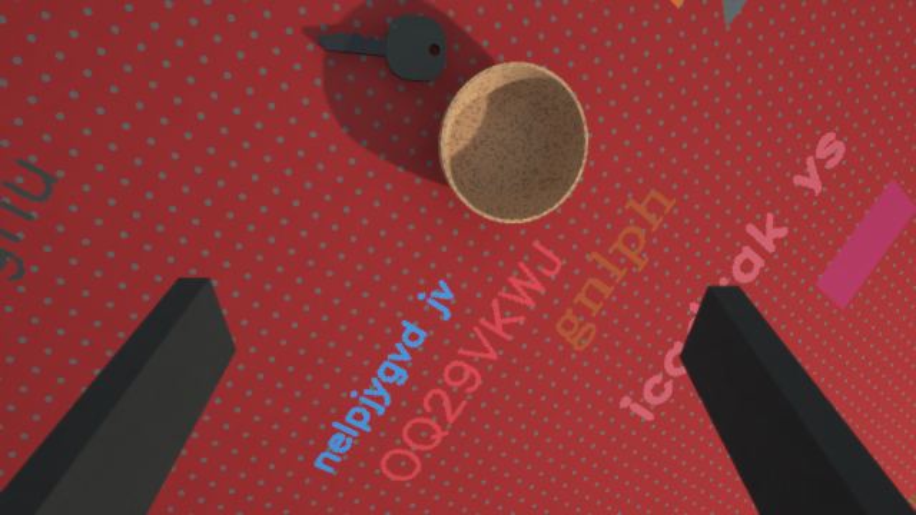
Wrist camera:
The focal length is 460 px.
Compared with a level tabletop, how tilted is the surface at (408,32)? 0°
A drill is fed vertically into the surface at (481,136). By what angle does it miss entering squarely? 0°
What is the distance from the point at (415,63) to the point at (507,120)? 4.0 cm
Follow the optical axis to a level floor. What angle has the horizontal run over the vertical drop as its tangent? 19°
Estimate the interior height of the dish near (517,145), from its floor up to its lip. 2.0 cm
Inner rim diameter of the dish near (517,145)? 5.2 cm
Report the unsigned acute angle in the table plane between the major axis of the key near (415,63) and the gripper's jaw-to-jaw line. 2°
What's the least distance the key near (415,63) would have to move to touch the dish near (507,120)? 1.1 cm
